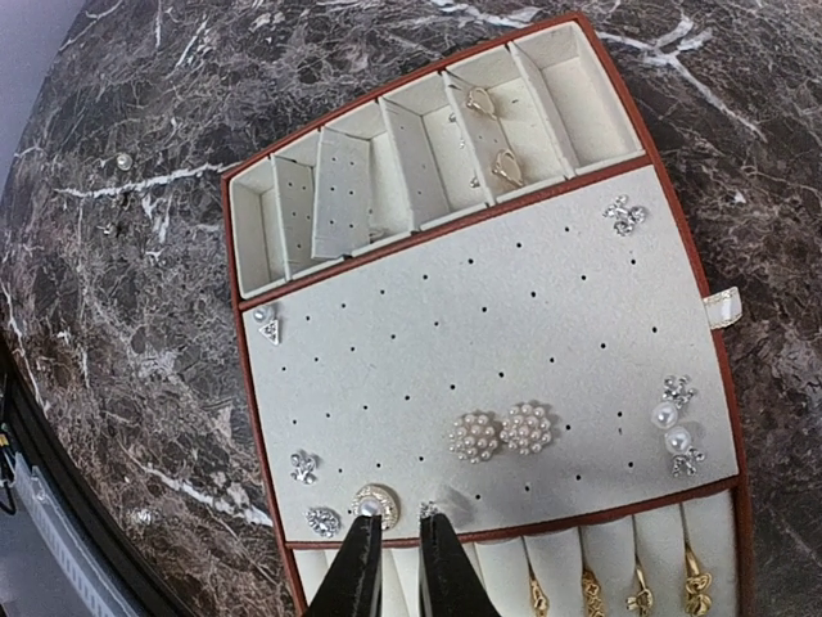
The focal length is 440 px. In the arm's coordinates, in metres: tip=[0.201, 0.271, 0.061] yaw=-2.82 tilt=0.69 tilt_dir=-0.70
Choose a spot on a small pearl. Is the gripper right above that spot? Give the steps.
Small pearl: pixel (677, 437)
Where the gripper would land: (400, 533)
Gap right in the picture ≈ 0.065 m
Gap up in the picture ≈ 0.020 m
Picture right, in the arm's axes = (cos(yaw), sin(yaw)) = (cos(-2.82), sin(-2.82)) = (-0.949, -0.316)
Picture up, in the arm's axes = (-sin(yaw), cos(yaw)) = (0.316, -0.949)
Move = gap right * picture right + gap up * picture up = 0.065 * (-0.949, -0.316) + 0.020 * (0.316, -0.949) = (-0.055, -0.040) m
Target = tip + move = (0.201, 0.271) + (-0.055, -0.040) = (0.146, 0.231) m
Distance to move = sqrt((-0.055)^2 + (-0.040)^2) = 0.068 m
Lined up (within 0.02 m)? 0.068 >= 0.02, so no
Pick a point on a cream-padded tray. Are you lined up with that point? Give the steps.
Cream-padded tray: pixel (529, 305)
Where the gripper would land: (400, 533)
Gap right in the picture ≈ 0.027 m
Gap up in the picture ≈ 0.055 m
Picture right, in the arm's axes = (cos(yaw), sin(yaw)) = (cos(-2.82), sin(-2.82)) = (-0.949, -0.316)
Picture up, in the arm's axes = (-sin(yaw), cos(yaw)) = (0.316, -0.949)
Move = gap right * picture right + gap up * picture up = 0.027 * (-0.949, -0.316) + 0.055 * (0.316, -0.949) = (-0.008, -0.061) m
Target = tip + move = (0.201, 0.271) + (-0.008, -0.061) = (0.193, 0.210) m
Distance to move = sqrt((-0.008)^2 + (-0.061)^2) = 0.062 m
Lined up (within 0.02 m)? 0.062 >= 0.02, so no
